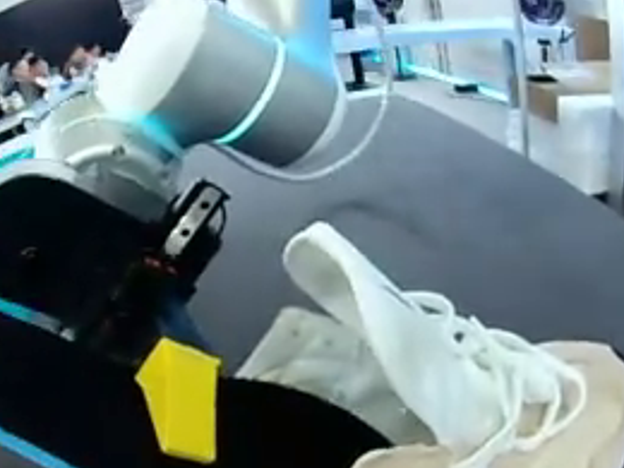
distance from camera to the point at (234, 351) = 15 in
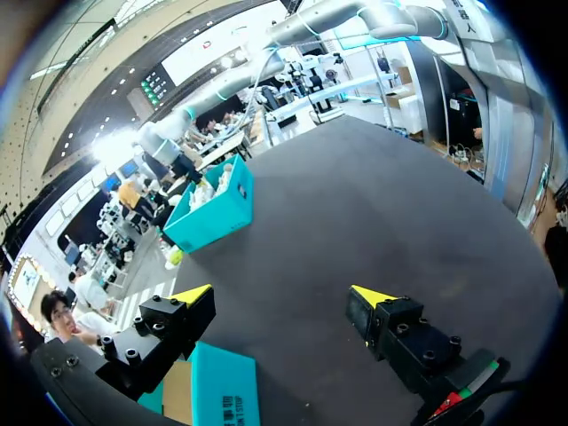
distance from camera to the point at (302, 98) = 86 in
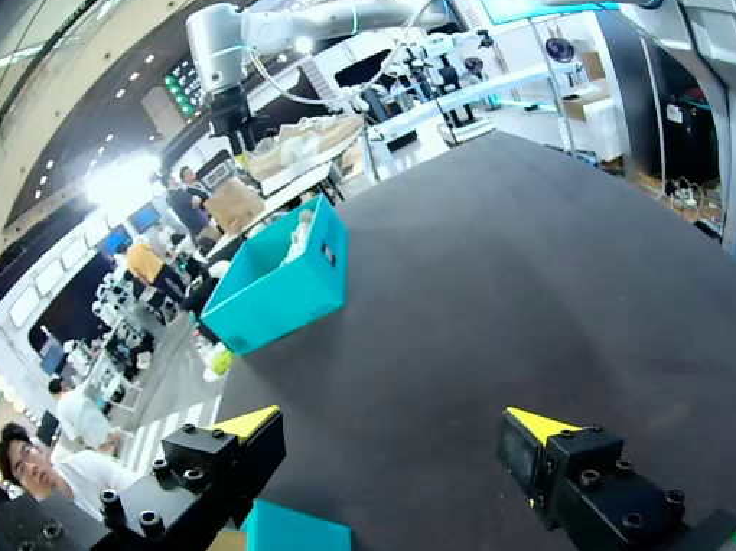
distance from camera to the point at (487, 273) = 18 in
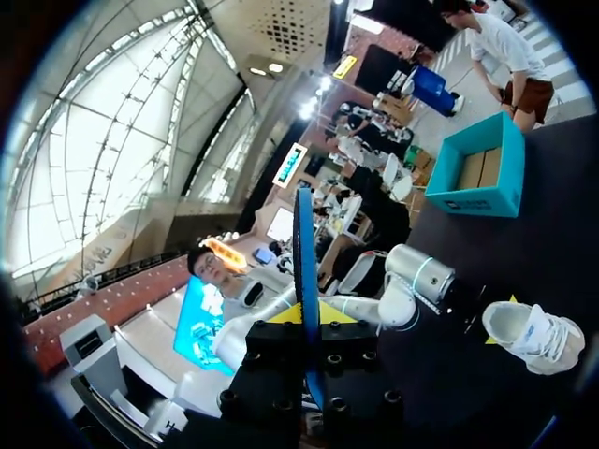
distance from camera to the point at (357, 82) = 184 in
